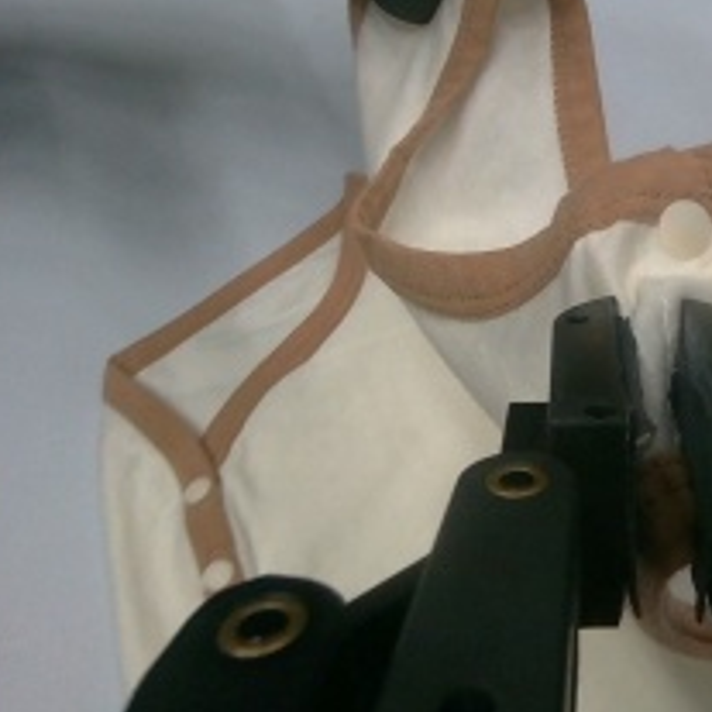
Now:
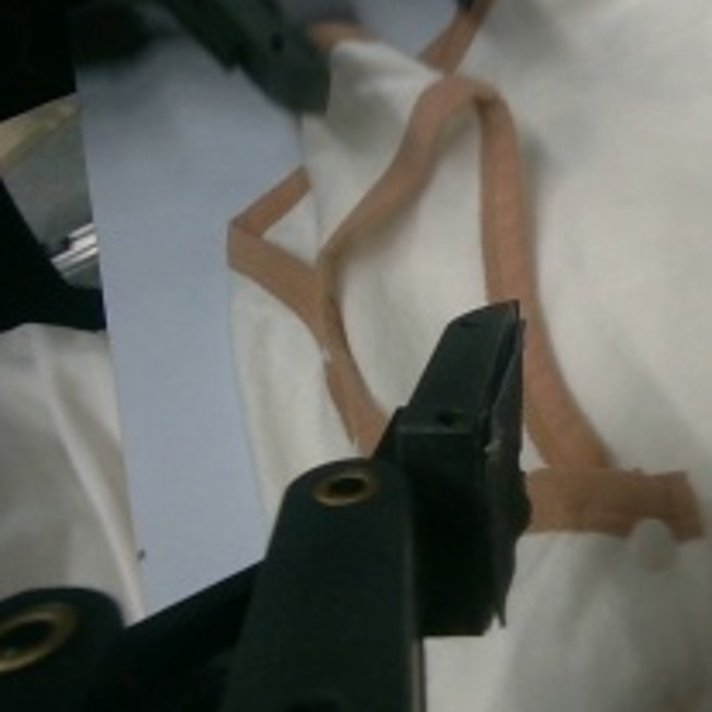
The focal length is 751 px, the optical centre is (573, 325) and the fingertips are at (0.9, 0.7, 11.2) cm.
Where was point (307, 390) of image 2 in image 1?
[166, 522]
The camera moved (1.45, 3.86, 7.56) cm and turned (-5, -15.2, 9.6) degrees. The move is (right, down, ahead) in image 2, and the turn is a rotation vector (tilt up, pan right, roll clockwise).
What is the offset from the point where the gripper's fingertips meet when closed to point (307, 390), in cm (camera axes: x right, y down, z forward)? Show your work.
Same point in image 1: (166, 522)
Lens distortion: small
Without the rotation = (166, 522) rotated by (5, 15.2, -9.6) degrees = (429, 481)
Disparity in x = 429 - 307 = 122 px
Pixels from centre = 429 - 573 = -144 px
Depth = (focal length · move right - pixels from centre · move ahead) / disparity = (751 · 1.45 - (-144) · 7.56) / 122 = (1088.95 - (-1088.64)) / 122 = 2177.59 / 122 = 17.8 cm
Right of the camera = (x - centre x) · depth / focal length = (307 - 573) · 17.8 / 751 = -6.3 cm
Down from the camera = (y - centre y) · depth / focal length = (390 - 325) · 17.8 / 751 = 1.5 cm
From the fingertips = (right, down, depth) - fingertips = (-6.3, 1.5, 17.8) - (0.9, 0.7, 11.2) = (-7.2, 0.8, 6.6) cm
Between the fingers? no
